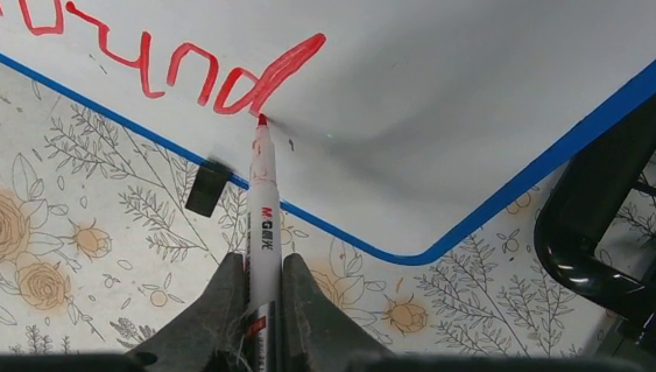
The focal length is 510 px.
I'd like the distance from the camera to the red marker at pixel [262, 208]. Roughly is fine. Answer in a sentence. In this image, the depth of the red marker at pixel [262, 208] is roughly 5 in.
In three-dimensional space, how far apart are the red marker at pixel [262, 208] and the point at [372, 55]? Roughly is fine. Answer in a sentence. The red marker at pixel [262, 208] and the point at [372, 55] sit about 2 in from each other.
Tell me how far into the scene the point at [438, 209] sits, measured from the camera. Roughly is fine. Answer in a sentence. Judging by eye, the point at [438, 209] is 8 in from the camera.
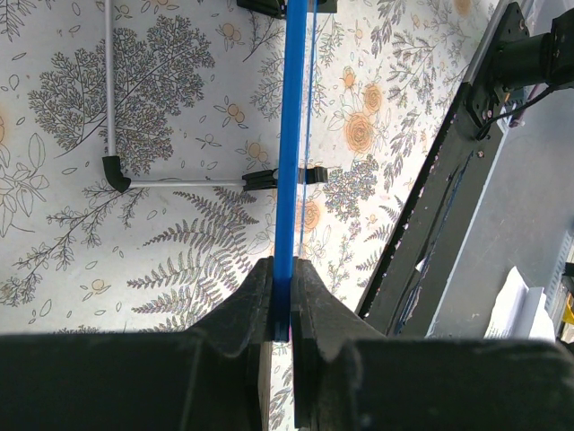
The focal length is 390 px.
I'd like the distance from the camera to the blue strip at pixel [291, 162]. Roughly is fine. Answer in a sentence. In this image, the depth of the blue strip at pixel [291, 162] is roughly 5 in.
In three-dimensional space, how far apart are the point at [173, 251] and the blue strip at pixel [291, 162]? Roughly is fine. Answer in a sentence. The point at [173, 251] and the blue strip at pixel [291, 162] sit about 8 in from each other.
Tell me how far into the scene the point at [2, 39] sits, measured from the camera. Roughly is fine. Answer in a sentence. Judging by eye, the point at [2, 39] is 9 in from the camera.
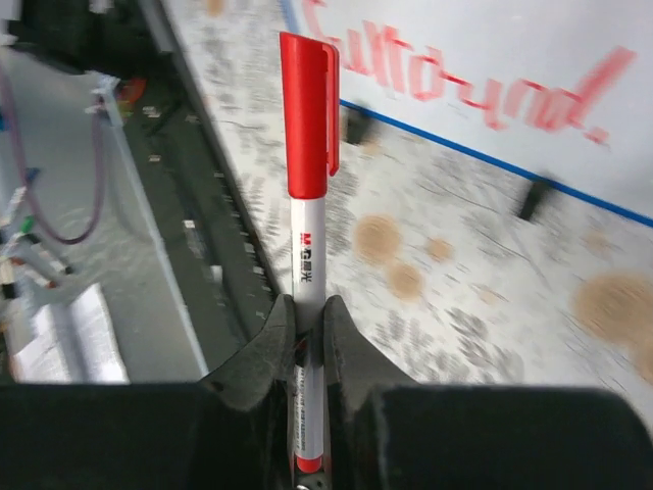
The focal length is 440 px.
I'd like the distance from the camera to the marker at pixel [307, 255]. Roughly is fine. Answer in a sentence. In this image, the depth of the marker at pixel [307, 255] is roughly 5 in.
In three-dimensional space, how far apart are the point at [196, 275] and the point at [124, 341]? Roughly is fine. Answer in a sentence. The point at [196, 275] and the point at [124, 341] sit about 7 in from each other.
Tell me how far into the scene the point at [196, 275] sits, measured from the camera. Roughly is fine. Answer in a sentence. Judging by eye, the point at [196, 275] is 19 in from the camera.
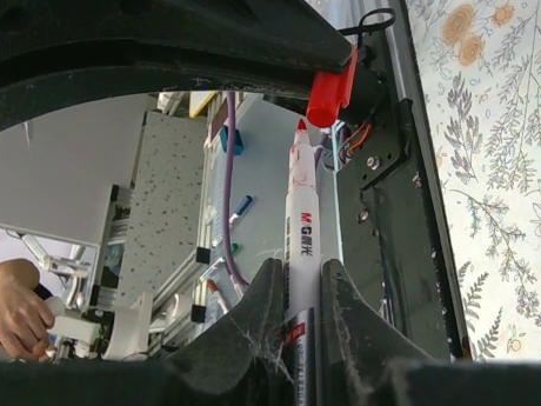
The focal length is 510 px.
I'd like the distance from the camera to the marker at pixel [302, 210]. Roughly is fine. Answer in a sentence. In this image, the depth of the marker at pixel [302, 210] is roughly 6 in.
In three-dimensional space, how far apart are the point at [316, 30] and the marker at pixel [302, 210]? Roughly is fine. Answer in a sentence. The point at [316, 30] and the marker at pixel [302, 210] sit about 3 in from each other.
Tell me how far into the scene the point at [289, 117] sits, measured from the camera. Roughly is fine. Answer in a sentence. Judging by eye, the point at [289, 117] is 30 in from the camera.
